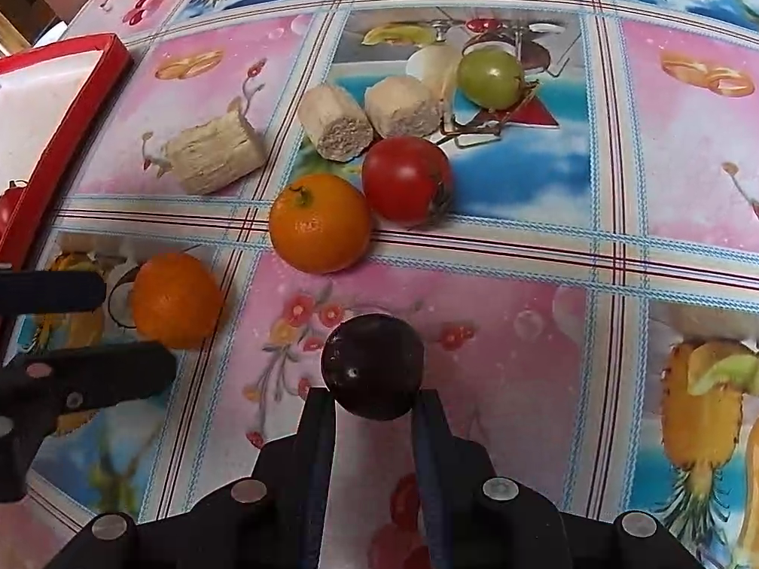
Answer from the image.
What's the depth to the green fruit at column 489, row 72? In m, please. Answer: 0.163 metres
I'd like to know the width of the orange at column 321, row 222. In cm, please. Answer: 3.4 centimetres
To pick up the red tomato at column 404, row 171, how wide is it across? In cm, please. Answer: 3.0 centimetres
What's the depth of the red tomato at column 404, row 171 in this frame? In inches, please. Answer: 5.7 inches
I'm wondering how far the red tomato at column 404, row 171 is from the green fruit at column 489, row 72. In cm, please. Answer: 6.1 centimetres
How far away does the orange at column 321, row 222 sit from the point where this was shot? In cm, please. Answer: 14.5 centimetres
